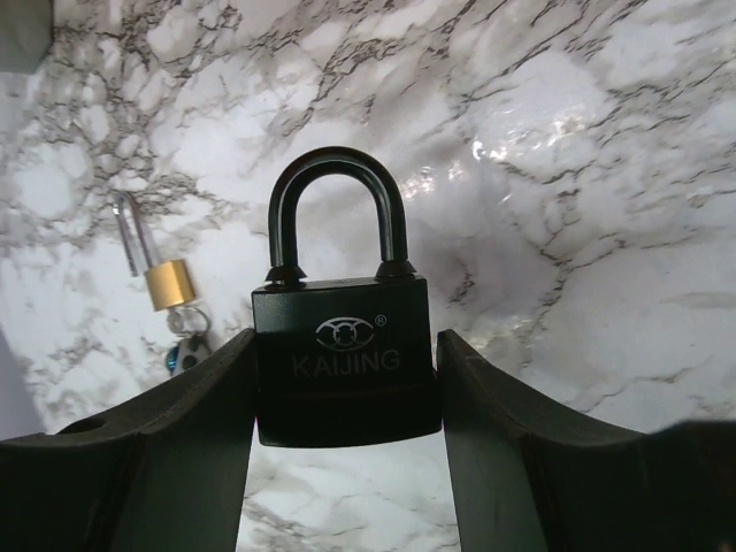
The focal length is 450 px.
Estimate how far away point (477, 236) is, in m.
0.175
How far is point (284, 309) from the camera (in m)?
0.129
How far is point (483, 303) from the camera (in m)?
0.181
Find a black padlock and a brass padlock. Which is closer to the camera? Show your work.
Black padlock: pixel (346, 370), depth ≈ 13.0 cm
Brass padlock: pixel (167, 278), depth ≈ 26.7 cm
Comparison: 13.0 < 26.7
Closer to the camera: black padlock
